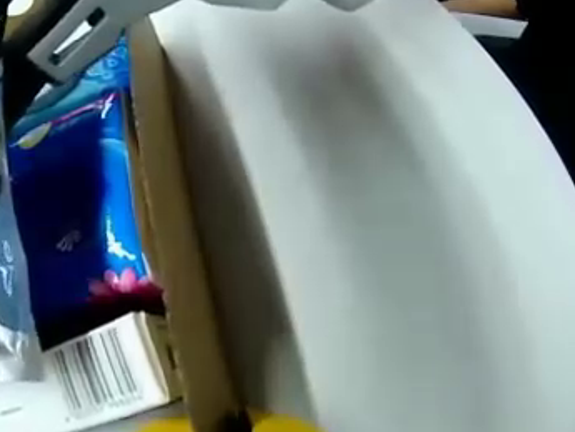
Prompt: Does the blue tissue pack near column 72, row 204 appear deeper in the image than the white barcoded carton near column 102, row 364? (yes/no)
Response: yes

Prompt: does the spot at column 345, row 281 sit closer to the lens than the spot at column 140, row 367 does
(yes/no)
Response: no

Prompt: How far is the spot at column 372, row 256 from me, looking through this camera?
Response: The spot at column 372, row 256 sits about 17.8 cm away.

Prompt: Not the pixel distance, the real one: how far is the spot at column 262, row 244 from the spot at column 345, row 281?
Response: roughly 4.6 cm

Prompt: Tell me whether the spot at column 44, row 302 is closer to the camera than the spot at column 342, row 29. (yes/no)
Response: yes

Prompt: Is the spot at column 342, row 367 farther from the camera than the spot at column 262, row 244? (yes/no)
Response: no

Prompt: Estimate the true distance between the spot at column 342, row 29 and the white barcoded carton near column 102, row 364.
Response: I get 27.6 cm.

